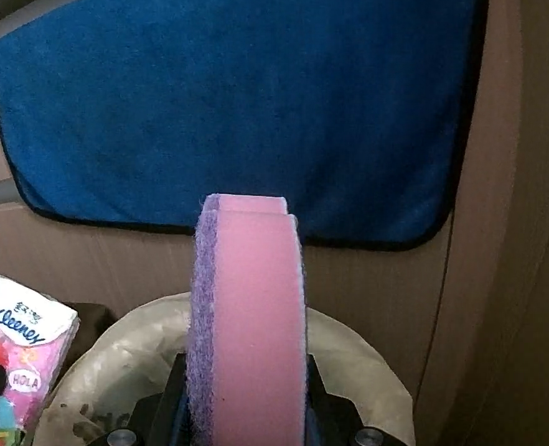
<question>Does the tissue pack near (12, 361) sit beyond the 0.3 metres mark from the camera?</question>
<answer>Nope.</answer>
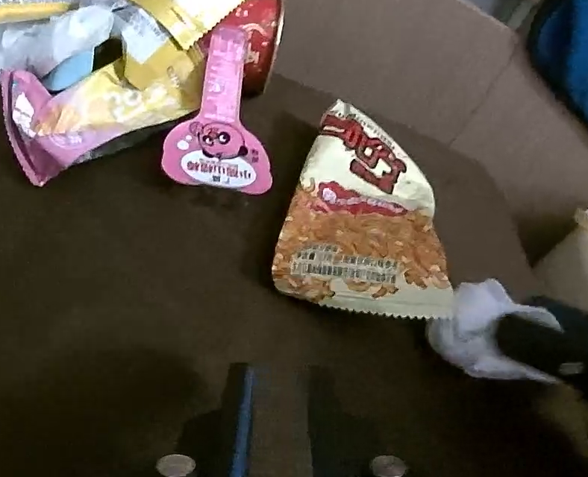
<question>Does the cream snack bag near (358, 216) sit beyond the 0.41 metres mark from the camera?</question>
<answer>Nope.</answer>
